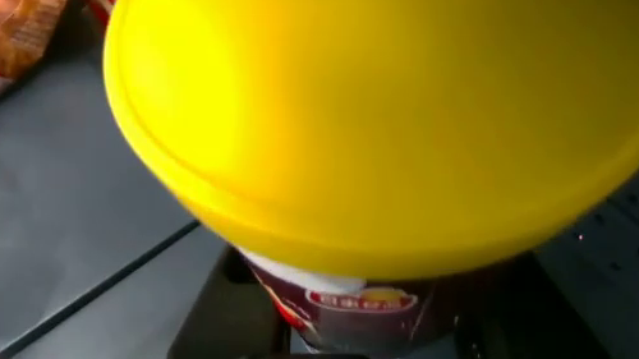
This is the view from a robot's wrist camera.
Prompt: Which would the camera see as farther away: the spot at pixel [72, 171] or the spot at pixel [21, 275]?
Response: the spot at pixel [72, 171]

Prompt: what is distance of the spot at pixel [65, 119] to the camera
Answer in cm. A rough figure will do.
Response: 30 cm

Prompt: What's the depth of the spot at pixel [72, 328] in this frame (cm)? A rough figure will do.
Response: 23 cm

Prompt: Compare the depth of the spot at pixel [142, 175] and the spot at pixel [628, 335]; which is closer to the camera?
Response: the spot at pixel [628, 335]

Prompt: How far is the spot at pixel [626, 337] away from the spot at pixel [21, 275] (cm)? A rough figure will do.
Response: 33 cm

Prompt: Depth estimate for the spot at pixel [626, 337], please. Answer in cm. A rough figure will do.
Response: 22 cm

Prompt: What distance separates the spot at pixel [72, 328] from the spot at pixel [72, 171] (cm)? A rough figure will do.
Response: 10 cm

